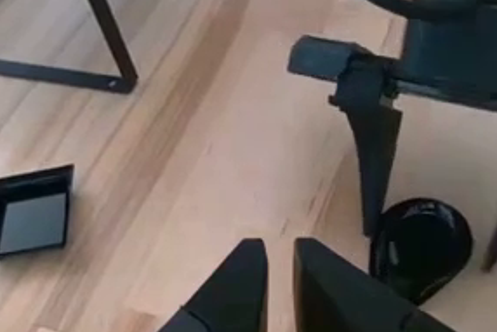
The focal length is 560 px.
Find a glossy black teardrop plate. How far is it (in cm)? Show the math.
Location: (421, 249)
Edge pixels: (381, 219), (457, 272)
Apparent span = sqrt((457 - 381)**2 + (272 - 219)**2) = 93 px
Real span ~ 4.8 cm
Distance = focal length * real span / apparent span = 560 * 4.8 / 93 = 28.9 cm
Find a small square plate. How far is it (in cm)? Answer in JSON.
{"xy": [26, 199], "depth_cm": 37.2}
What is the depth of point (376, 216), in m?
0.304
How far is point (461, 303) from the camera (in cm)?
28.2
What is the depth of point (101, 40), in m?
0.472
